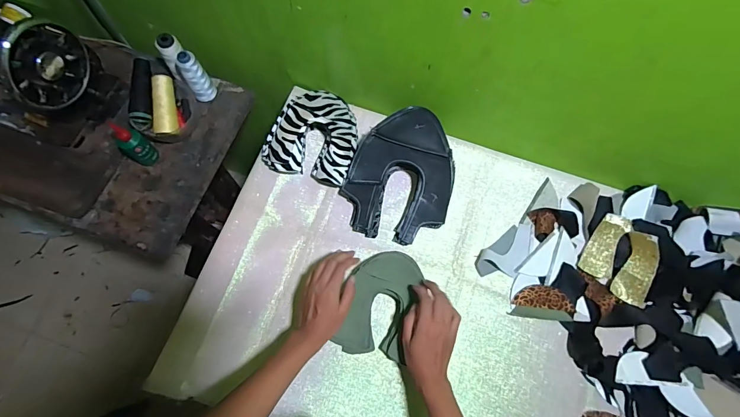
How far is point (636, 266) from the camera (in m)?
0.628
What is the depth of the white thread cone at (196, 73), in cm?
72.0
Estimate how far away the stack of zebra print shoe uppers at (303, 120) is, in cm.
70.5
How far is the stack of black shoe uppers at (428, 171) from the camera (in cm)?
66.9
